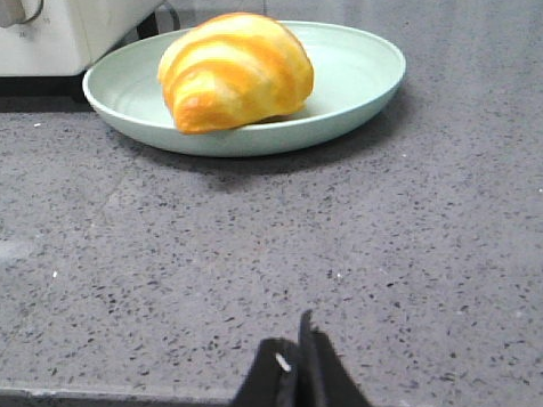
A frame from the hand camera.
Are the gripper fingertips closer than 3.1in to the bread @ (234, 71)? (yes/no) No.
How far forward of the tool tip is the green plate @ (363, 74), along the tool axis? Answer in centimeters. 29.3cm forward.
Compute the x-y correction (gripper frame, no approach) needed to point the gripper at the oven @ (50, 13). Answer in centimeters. You'd move 14.0cm left and 7.1cm up.
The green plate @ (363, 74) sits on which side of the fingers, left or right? Right, judging by the image.
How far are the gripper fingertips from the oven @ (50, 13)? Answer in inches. Roughly 11.7in.
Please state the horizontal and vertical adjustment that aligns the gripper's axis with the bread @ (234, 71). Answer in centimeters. Shift 2.8cm left and 4.6cm up.
